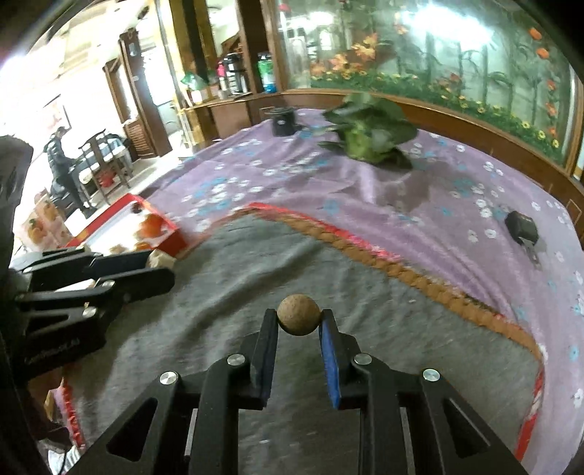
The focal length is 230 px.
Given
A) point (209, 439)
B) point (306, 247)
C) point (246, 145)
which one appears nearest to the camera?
point (209, 439)

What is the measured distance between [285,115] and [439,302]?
46.6 cm

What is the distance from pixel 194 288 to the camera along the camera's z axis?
206 mm

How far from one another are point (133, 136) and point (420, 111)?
443.0 cm

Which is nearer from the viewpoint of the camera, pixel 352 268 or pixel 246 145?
pixel 352 268

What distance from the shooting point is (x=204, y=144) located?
1.427 metres

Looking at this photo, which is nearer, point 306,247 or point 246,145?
point 306,247

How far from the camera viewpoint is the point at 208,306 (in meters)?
0.190

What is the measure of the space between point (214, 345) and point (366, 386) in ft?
0.449

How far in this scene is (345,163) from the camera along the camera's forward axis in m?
0.331

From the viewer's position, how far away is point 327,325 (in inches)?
4.10

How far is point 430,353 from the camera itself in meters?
0.138

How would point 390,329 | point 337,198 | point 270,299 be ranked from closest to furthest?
1. point 390,329
2. point 270,299
3. point 337,198

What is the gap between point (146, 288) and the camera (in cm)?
11.3

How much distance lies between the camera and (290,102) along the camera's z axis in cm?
119.3

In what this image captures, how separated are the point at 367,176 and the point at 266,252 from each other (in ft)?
0.576

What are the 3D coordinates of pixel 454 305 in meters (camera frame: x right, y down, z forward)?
(0.136, 0.038, 0.152)

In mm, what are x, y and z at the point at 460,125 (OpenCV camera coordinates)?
(799, -645, 711)

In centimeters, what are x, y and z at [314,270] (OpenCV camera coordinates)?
(1.8, 1.0, 20.0)

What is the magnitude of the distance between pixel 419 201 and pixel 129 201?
0.514m

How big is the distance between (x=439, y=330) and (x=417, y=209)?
0.161 m

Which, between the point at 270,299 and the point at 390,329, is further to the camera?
the point at 270,299

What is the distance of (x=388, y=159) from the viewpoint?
0.327m
